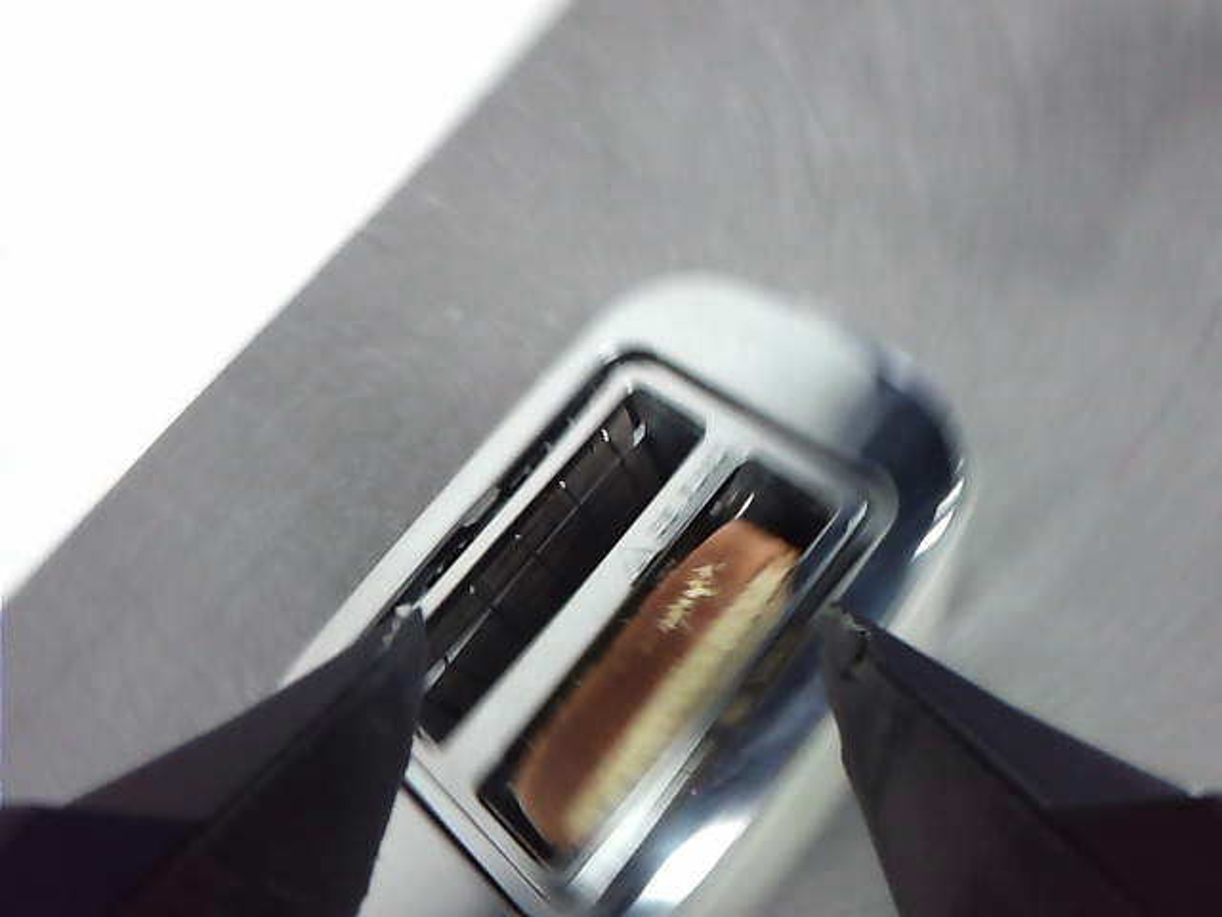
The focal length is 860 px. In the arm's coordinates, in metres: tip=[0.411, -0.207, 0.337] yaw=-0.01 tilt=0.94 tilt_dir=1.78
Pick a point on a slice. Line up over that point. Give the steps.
Slice: pixel (659, 677)
Spot straight below the gripper: (768, 800)
Gap right in the picture ≈ -0.021 m
Gap up in the picture ≈ 0.026 m
Picture right, in the arm's axes = (cos(yaw), sin(yaw)) = (cos(-0.01), sin(-0.01)) = (1.000, -0.010)
Picture up, in the arm's axes = (-sin(yaw), cos(yaw)) = (0.010, 1.000)
Move = gap right × picture right + gap up × picture up = -0.021 × (1.000, -0.010) + 0.026 × (0.010, 1.000) = (-0.021, 0.026) m
Target = tip + move = (0.411, -0.207) + (-0.021, 0.026) = (0.390, -0.181) m
Distance to move = √((-0.021)² + 0.026²) = 0.033 m
Already lined up (within 0.02 m)? 0.033 ≥ 0.02, so no
